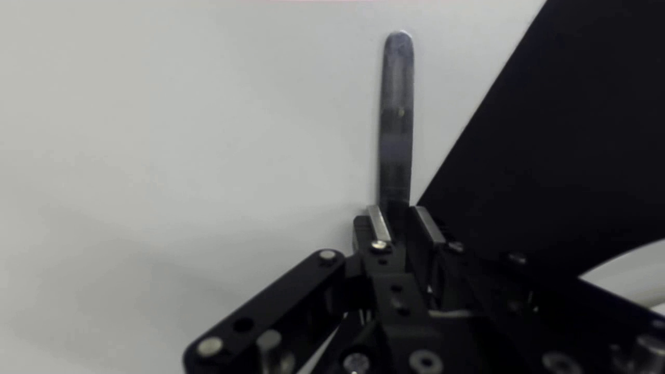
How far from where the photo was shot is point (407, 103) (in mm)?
158

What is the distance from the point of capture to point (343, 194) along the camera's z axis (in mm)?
169

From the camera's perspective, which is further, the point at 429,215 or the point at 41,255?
the point at 41,255

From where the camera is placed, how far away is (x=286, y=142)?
16.4cm

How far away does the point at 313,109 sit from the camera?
0.161 meters

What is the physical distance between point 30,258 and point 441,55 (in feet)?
0.716

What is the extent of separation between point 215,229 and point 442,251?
0.106 m

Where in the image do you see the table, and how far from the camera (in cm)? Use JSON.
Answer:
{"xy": [207, 129], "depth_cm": 16.3}

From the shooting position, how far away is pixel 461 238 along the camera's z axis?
0.564ft

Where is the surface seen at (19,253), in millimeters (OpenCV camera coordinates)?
(-151, 33, 175)

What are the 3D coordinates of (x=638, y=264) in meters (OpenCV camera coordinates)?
(0.132, 0.033, 0.151)

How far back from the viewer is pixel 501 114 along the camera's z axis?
0.161 meters

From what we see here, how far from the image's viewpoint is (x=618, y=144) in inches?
6.40

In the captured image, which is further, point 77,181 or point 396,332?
point 77,181

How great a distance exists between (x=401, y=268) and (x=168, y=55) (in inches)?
5.23

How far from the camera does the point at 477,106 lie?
0.527 feet

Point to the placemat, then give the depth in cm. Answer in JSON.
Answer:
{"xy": [572, 119], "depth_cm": 16.1}

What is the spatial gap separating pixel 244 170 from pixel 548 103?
5.56 inches
